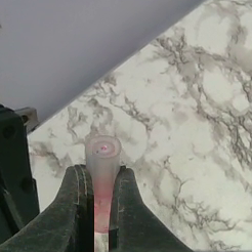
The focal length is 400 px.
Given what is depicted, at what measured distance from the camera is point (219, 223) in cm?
49.4

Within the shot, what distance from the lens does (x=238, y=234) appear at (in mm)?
476

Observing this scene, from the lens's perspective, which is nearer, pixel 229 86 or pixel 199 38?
pixel 229 86

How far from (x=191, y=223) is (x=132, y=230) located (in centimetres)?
44.3

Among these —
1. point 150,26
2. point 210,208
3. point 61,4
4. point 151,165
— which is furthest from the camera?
point 150,26

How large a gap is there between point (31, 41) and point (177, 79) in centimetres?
26.9

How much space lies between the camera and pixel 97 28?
2.486ft

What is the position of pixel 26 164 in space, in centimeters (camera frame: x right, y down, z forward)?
(-5.8, 2.2, 23.3)

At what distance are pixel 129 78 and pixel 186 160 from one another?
0.738 ft

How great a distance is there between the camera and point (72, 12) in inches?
28.30

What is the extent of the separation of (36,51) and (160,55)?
8.87 inches

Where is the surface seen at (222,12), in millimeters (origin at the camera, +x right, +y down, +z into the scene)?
(175, -205, 726)

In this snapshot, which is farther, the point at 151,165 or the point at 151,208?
the point at 151,165

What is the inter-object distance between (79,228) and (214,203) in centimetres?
44.4

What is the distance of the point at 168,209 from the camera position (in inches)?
21.15

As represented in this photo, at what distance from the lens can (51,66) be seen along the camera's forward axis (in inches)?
29.81

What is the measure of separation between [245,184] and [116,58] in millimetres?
406

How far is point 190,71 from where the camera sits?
67.3 cm

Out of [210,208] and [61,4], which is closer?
[210,208]

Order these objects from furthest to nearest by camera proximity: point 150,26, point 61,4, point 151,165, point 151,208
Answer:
1. point 150,26
2. point 61,4
3. point 151,165
4. point 151,208

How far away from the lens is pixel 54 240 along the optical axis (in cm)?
8.1

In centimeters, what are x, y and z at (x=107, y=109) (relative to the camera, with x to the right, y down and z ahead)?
(-3.2, -3.0, 70.9)

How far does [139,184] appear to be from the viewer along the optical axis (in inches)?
22.87
